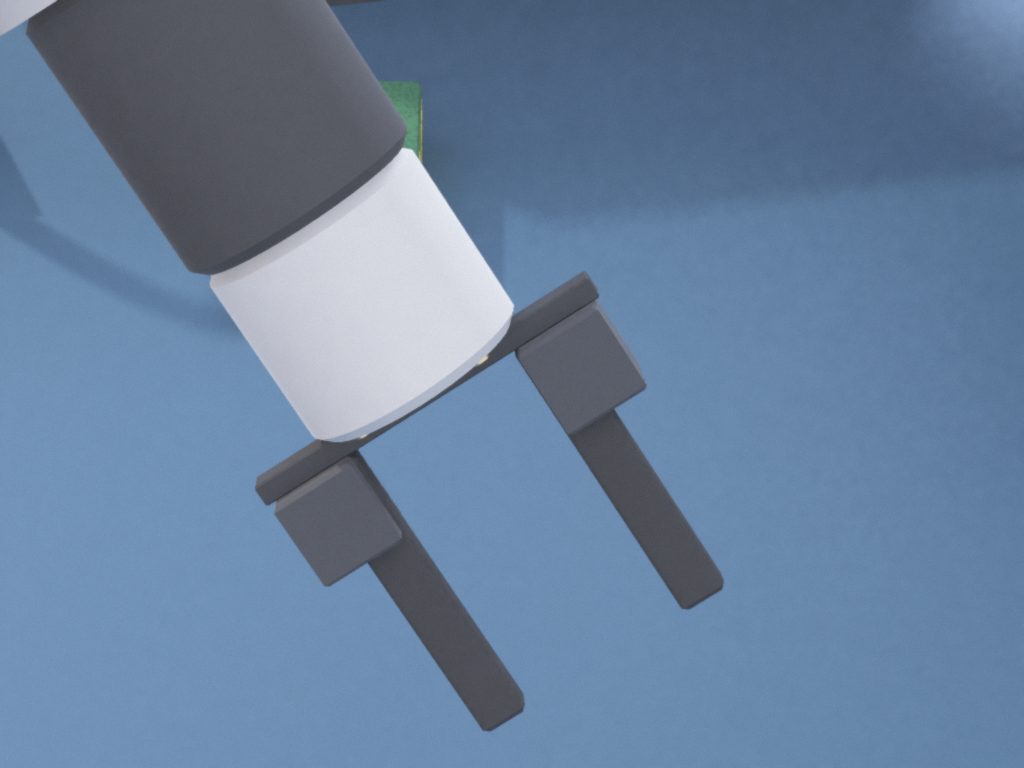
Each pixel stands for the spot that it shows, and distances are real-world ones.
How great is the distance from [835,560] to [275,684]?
0.20 meters

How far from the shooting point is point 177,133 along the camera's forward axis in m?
0.61

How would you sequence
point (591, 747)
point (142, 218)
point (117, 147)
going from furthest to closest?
point (142, 218)
point (591, 747)
point (117, 147)

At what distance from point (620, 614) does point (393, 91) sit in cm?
27.8

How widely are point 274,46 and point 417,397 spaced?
0.09 metres

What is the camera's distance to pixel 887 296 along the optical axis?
1.05 metres

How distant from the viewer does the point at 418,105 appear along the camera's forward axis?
1090mm

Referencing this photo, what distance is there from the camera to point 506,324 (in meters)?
0.65

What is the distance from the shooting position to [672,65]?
45.73 inches

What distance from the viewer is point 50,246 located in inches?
42.15

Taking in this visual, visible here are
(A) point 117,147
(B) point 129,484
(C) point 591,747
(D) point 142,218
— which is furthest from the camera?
(D) point 142,218

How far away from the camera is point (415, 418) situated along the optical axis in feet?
3.27

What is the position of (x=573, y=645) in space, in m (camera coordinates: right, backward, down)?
(0.021, -0.916, 0.090)

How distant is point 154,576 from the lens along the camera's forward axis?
939 mm

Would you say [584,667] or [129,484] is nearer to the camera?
[584,667]

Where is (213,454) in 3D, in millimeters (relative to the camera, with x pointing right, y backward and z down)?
(-111, -984, 26)

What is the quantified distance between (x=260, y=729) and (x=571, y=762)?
10.5cm

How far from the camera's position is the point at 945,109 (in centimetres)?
113.9

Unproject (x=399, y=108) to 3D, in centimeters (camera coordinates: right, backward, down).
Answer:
(-4.6, -108.8, -11.3)

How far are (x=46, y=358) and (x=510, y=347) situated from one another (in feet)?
1.33

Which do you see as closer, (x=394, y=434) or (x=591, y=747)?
(x=591, y=747)

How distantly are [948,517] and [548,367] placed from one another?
34.7 cm

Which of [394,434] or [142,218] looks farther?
[142,218]
